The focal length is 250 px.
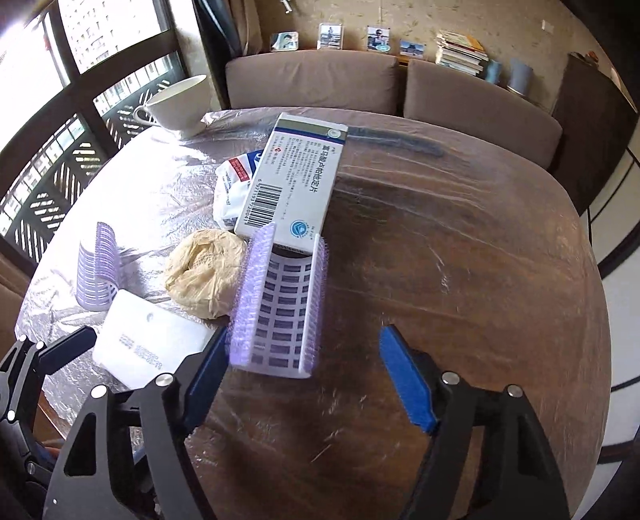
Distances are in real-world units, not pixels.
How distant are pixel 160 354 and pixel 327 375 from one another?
0.291 ft

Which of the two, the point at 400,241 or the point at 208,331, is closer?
the point at 208,331

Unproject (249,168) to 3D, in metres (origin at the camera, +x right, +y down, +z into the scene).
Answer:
(-0.043, -0.075, 0.168)

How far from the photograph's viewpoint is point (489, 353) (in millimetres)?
112

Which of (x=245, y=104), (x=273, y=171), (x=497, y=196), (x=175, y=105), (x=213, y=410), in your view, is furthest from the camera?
(x=245, y=104)

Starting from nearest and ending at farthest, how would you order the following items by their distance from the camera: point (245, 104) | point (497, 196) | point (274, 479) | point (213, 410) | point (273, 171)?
point (274, 479) → point (213, 410) → point (273, 171) → point (497, 196) → point (245, 104)

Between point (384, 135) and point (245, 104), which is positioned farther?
point (245, 104)

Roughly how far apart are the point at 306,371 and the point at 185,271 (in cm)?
8.7

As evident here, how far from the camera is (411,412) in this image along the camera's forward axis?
72 mm

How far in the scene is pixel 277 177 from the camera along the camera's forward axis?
14.5 centimetres

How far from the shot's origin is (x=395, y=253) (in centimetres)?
15.2

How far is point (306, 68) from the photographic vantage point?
944 millimetres

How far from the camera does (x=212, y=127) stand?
0.27 meters

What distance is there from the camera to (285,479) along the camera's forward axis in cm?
9.2

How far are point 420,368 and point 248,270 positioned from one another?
89mm

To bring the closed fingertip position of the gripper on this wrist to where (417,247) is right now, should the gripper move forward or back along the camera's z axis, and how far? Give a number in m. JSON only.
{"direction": "forward", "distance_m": 0.024}

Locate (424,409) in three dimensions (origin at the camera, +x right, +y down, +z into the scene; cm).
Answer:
(3.7, 4.5, 6.4)

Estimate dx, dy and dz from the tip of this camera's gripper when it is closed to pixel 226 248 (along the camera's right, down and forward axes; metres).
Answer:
(-0.048, -0.049, 0.007)

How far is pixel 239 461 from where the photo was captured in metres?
0.10

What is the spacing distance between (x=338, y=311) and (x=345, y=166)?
130mm

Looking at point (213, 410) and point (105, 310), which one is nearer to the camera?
point (213, 410)

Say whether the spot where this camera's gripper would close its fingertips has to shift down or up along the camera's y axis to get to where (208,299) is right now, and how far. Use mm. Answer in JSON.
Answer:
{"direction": "up", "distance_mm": 21}

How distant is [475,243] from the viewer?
0.495 feet

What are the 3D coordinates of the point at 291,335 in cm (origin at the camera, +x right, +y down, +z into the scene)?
(-0.8, 2.9, 10.7)

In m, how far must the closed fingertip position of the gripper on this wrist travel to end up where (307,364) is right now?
0.03

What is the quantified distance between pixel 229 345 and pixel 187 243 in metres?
0.07

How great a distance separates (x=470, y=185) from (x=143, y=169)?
0.37m
